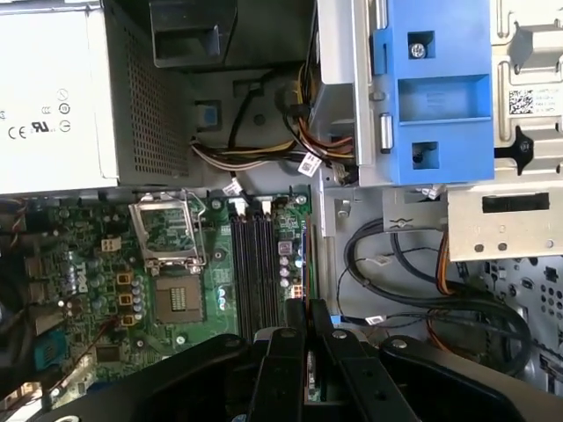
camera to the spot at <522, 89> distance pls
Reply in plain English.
The depth at the spot at <522, 89> is 14cm.

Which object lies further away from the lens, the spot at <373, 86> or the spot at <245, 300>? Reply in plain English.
When the spot at <373, 86> and the spot at <245, 300> are compared by camera distance, the farther is the spot at <245, 300>.

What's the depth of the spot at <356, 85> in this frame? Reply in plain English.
The spot at <356, 85> has a depth from the camera of 14cm.

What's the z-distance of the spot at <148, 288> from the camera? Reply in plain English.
The camera is separated from the spot at <148, 288> by 30cm.

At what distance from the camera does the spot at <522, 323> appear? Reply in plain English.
Judging by eye, the spot at <522, 323> is 24cm from the camera.

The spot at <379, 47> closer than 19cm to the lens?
Yes

